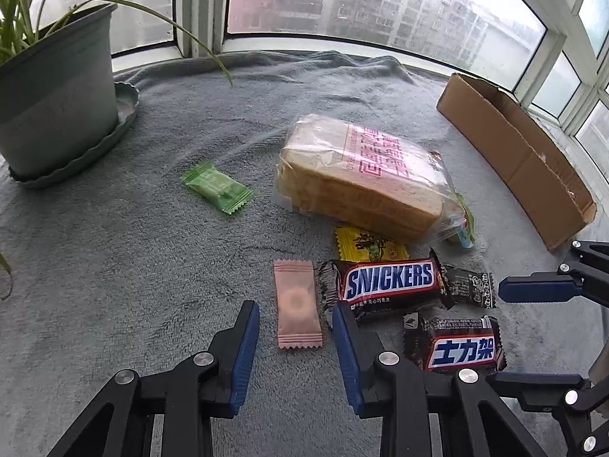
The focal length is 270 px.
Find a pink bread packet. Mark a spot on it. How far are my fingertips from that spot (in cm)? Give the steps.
Where the fingertips would meet: at (295, 308), depth ~ 13.1 cm
Pink bread packet: at (297, 316), depth ~ 12.8 cm
Forward = object depth - fingertip depth = 12.8 - 13.1 = -0.3 cm
Right of the fingertips ~ 0.1 cm
Down from the fingertips ~ 0.3 cm
Distance = sqrt(forward**2 + right**2 + down**2) = sqrt((-0.3)**2 + 0.1**2 + 0.3**2) = 0.4 cm
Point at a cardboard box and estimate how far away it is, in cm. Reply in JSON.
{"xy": [496, 115], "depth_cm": 21.7}
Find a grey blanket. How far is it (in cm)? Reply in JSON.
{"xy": [130, 271], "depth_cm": 12.7}
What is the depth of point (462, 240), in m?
0.161
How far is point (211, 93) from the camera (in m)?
0.229
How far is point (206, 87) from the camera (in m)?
0.235
